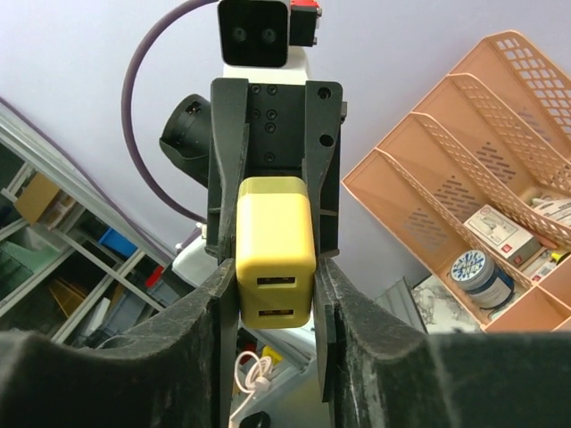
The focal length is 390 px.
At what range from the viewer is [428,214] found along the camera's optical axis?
67.2 cm

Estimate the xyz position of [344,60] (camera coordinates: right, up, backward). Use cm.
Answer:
(10.0, 25.8, -64.6)

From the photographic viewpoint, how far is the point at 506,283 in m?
0.553

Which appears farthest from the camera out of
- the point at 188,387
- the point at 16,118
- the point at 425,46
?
the point at 16,118

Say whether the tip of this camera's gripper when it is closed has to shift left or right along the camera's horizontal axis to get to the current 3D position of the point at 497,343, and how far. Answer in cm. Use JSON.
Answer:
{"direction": "right", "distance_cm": 2.1}

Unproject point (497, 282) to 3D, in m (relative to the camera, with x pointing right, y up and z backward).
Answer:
(0.307, -0.099, -0.547)

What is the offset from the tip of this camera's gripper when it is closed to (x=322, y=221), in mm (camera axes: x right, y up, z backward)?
(23, 15, -68)

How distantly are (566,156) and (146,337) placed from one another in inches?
29.71

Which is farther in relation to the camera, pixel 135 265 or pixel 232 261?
pixel 135 265

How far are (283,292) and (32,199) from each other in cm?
248.2

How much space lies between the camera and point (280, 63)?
0.246 m

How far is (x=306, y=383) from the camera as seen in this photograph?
0.818 meters

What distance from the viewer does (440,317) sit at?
65.7 cm

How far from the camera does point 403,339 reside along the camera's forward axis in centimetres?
7.1

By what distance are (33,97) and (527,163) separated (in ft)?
2.830

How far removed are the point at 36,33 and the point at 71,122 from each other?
0.148m

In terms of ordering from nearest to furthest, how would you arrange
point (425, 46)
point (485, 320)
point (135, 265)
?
point (485, 320)
point (425, 46)
point (135, 265)

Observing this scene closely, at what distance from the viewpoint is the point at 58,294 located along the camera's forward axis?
2342mm

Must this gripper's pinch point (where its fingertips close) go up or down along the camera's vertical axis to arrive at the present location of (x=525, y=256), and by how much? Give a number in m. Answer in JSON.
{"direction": "down", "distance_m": 0.045}

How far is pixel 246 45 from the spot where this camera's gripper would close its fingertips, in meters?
0.154

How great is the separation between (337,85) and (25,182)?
247.5 cm

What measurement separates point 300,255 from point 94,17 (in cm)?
68.1

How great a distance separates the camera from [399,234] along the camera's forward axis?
68.6 centimetres

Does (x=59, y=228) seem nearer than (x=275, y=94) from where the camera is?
No

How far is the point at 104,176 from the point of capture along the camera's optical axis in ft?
2.405

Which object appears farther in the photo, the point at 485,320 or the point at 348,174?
the point at 348,174

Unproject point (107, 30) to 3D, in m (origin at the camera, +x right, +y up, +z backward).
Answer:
(-0.289, 0.299, -0.635)
